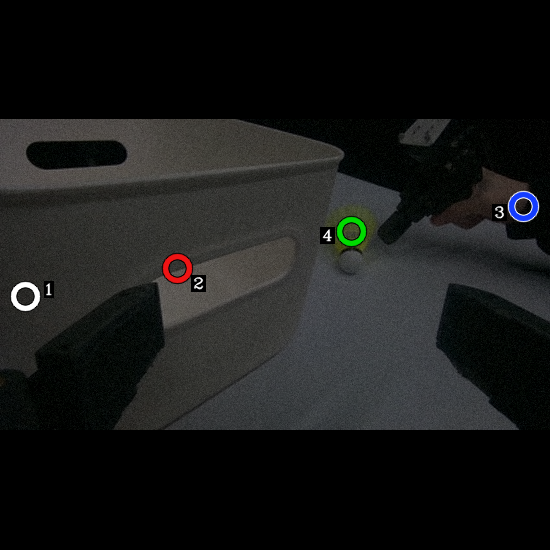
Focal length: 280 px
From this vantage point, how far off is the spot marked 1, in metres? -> 0.08 m.
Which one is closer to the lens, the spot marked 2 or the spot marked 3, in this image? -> The spot marked 2.
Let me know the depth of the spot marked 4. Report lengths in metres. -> 0.34 m.
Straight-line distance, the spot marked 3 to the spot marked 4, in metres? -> 0.21 m.
